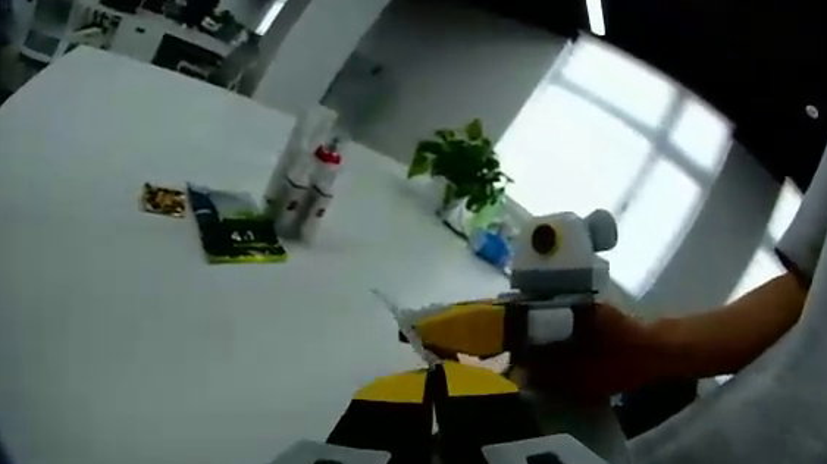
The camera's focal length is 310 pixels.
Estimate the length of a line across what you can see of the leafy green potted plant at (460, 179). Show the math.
Actual span ≈ 37.9 cm
Opposite edges: (436, 131), (476, 211)
Span in pixels = √((476 - 436)² + (211 - 131)²) = 89 px
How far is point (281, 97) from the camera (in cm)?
251.5
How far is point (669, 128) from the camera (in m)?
1.883
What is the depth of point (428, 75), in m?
2.981
